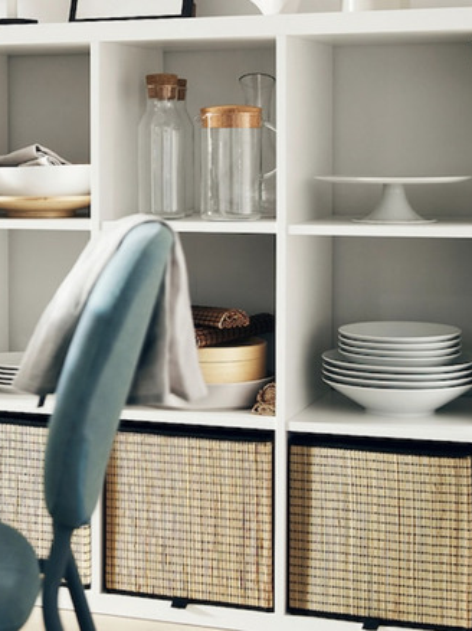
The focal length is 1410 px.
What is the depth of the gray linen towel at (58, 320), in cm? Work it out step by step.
Edges: (12, 385), (206, 386)
Real span: about 21.8 cm
Span in pixels = sqrt((206 - 12)^2 + (386 - 385)^2) = 194 px
Distance from the camera = focal length * real span / span in pixels = 1410 * 21.8 / 194 = 158.4 cm
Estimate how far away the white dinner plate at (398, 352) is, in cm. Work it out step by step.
Edges: (338, 349), (461, 350)
Real span: about 23.7 cm
Span in pixels = sqrt((461 - 338)^2 + (350 - 349)^2) = 123 px
Distance from the camera = focal length * real span / span in pixels = 1410 * 23.7 / 123 = 271.7 cm
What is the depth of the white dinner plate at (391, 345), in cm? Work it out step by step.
Edges: (337, 344), (459, 346)
Real span: about 23.5 cm
Span in pixels = sqrt((459 - 337)^2 + (346 - 344)^2) = 122 px
Distance from the camera = focal length * real span / span in pixels = 1410 * 23.5 / 122 = 271.6 cm
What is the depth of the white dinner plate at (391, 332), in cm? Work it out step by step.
Edges: (337, 332), (461, 332)
Real span: about 25.5 cm
Span in pixels = 461 - 337 = 124 px
Distance from the camera = focal length * real span / span in pixels = 1410 * 25.5 / 124 = 290.0 cm
